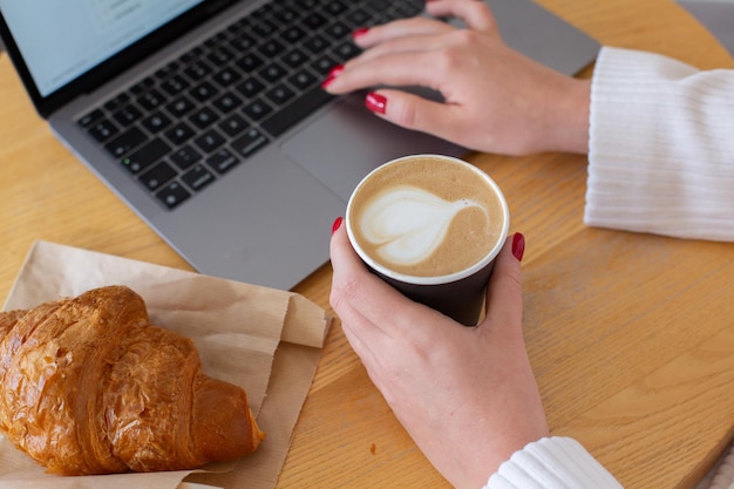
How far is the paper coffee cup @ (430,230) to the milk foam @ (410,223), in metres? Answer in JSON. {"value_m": 0.012}
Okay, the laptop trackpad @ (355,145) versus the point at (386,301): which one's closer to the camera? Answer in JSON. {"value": "point at (386,301)"}
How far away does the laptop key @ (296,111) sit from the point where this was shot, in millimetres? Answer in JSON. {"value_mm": 832}
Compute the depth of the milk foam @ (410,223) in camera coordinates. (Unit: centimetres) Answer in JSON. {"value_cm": 64.2}
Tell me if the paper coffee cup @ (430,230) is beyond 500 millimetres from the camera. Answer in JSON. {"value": true}
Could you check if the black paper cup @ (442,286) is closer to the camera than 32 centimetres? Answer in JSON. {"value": false}
